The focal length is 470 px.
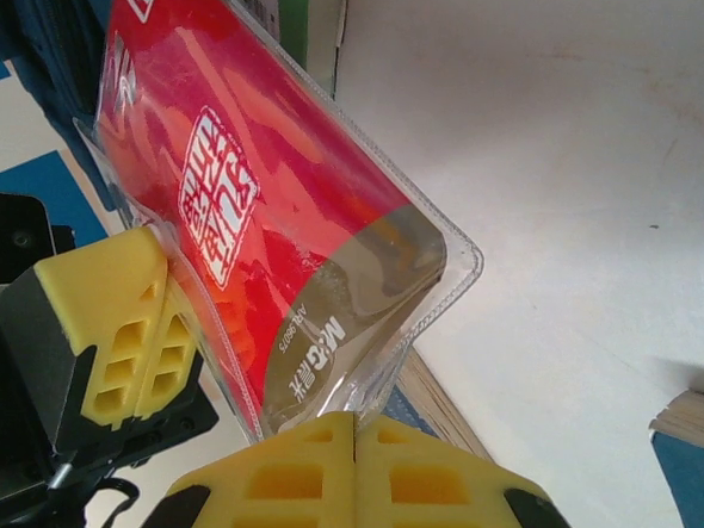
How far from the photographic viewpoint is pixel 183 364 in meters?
0.165

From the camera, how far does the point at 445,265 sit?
0.248 feet

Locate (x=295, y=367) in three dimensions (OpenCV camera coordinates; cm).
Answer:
(-1.2, 2.2, 10.0)

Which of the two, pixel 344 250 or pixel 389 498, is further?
pixel 344 250

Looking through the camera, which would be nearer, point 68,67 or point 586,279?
point 586,279

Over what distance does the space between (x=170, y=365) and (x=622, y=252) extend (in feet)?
0.462

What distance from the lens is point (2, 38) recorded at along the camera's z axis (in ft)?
0.724

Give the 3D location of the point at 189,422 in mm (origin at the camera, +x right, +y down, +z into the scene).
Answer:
(-68, 66, 194)

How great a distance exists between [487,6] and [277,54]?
4.7 centimetres

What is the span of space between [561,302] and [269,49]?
9.9cm

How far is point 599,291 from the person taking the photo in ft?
0.378

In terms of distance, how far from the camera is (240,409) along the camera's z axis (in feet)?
0.402

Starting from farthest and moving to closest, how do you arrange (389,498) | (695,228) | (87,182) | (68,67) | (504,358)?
(87,182) > (68,67) > (504,358) > (695,228) > (389,498)

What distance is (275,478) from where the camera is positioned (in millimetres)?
71

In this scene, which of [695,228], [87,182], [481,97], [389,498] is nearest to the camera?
[389,498]

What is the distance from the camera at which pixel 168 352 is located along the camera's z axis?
16.1cm

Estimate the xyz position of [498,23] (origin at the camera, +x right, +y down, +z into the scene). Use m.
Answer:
(0.032, -0.052, 0.102)

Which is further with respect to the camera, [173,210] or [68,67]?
[68,67]

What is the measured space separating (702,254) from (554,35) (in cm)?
5.1

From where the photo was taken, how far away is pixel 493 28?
0.103 meters

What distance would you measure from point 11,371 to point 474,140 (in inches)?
6.74

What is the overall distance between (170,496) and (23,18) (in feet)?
0.780

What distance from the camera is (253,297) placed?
0.352 ft
